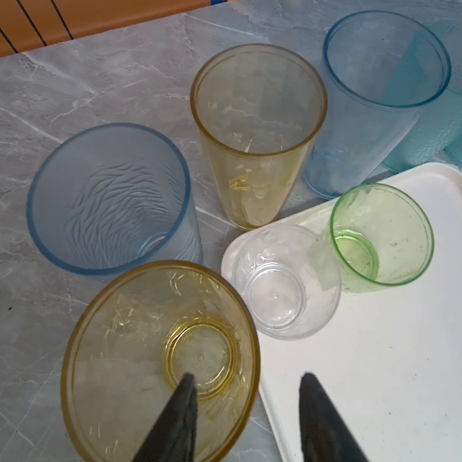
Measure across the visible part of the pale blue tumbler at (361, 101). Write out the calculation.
True size: about 7.1 cm
Opposite edges: (323, 69), (402, 137)
Size in the image = sqrt((402 - 323)^2 + (137 - 69)^2) = 104 px
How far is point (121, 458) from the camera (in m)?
0.122
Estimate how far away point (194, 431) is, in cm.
8.8
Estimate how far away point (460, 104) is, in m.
0.224
